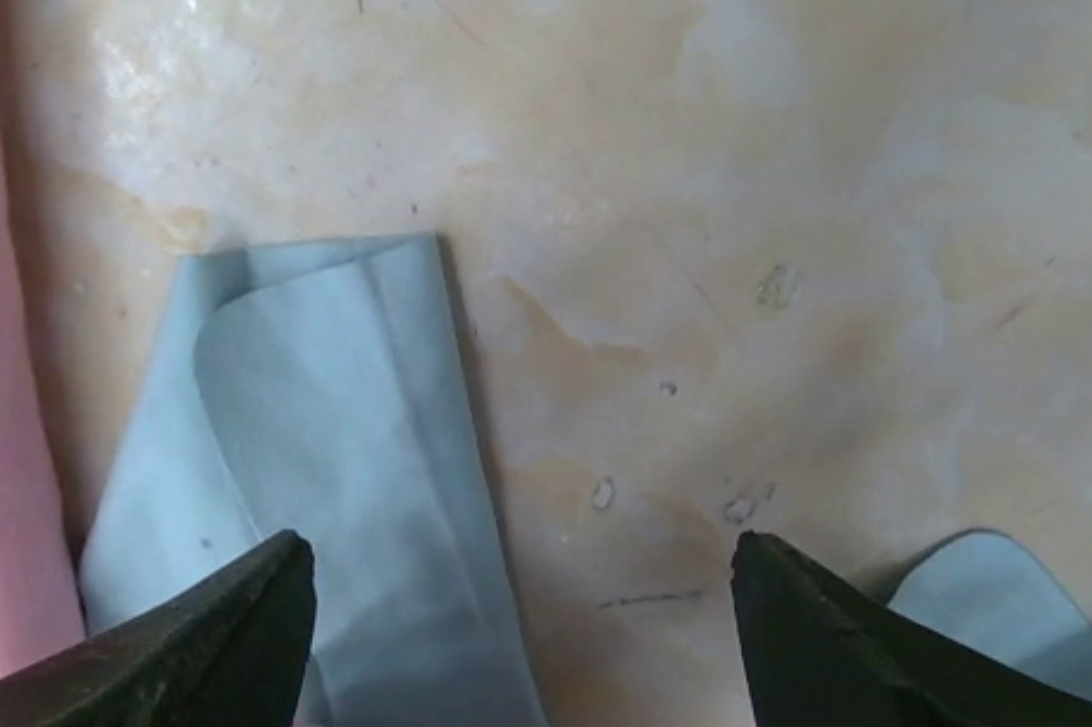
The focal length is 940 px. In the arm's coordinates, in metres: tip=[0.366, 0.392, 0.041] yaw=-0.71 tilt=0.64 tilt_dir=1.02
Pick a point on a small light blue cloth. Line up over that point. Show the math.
Small light blue cloth: at (301, 404)
Where the gripper would land: (544, 507)
Gap right in the image ≈ -0.043 m
Gap up in the image ≈ 0.020 m
Image right, in the arm's axes = (cos(yaw), sin(yaw)) = (cos(-0.71), sin(-0.71)) = (0.758, -0.652)
Image up, in the arm's axes = (-sin(yaw), cos(yaw)) = (0.652, 0.758)
Move = gap right × image right + gap up × image up = -0.043 × (0.758, -0.652) + 0.020 × (0.652, 0.758) = (-0.020, 0.043) m
New position = tip + move = (0.366, 0.392) + (-0.020, 0.043) = (0.346, 0.435) m
Distance to move = √((-0.020)² + 0.043²) = 0.047 m
Lined up before the move (within 0.02 m)? 0.047 ≥ 0.02, so no
